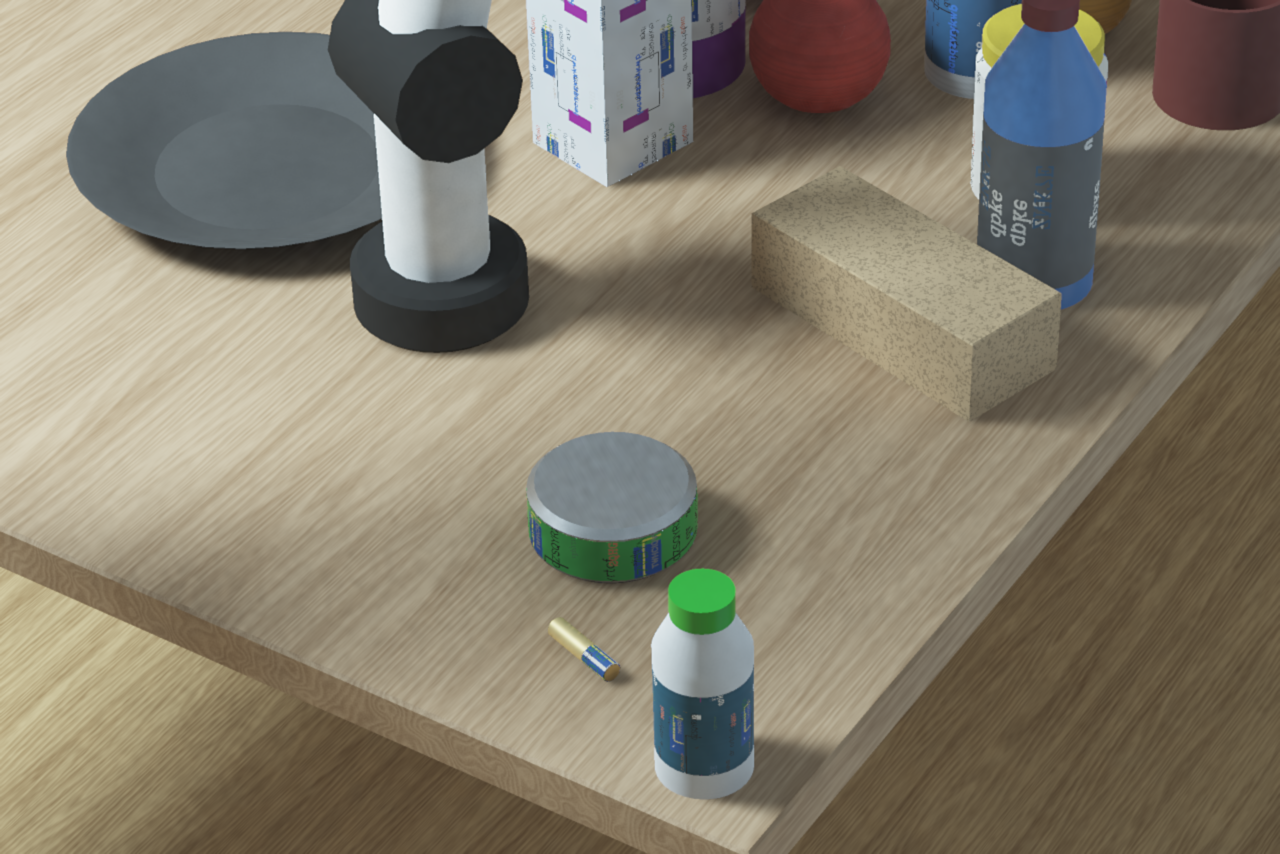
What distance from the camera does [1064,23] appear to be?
1766mm

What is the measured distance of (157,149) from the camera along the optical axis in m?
1.994

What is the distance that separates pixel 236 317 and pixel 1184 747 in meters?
0.893

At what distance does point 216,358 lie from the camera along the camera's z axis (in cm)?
184.1

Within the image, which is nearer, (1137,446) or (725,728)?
(725,728)

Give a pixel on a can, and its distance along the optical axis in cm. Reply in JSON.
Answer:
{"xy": [612, 507], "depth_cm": 167.8}

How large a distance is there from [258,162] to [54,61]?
18.2 centimetres

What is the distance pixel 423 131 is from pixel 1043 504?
37.0 centimetres

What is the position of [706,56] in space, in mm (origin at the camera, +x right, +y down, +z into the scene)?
(39, -219, 2020)

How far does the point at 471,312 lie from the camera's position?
182.4 centimetres

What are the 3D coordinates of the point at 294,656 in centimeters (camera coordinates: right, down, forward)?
(-16.7, 11.1, 165.1)

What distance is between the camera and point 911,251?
1.817 metres

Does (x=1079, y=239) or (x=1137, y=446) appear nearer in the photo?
(x=1079, y=239)

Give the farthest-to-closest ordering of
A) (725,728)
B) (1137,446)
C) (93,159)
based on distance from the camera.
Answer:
1. (1137,446)
2. (93,159)
3. (725,728)

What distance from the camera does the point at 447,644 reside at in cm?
165.4

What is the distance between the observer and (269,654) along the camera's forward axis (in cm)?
166.0

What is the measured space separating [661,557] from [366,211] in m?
0.347

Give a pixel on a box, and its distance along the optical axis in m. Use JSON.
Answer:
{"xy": [906, 292], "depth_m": 1.787}

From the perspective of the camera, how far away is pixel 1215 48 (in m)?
1.961
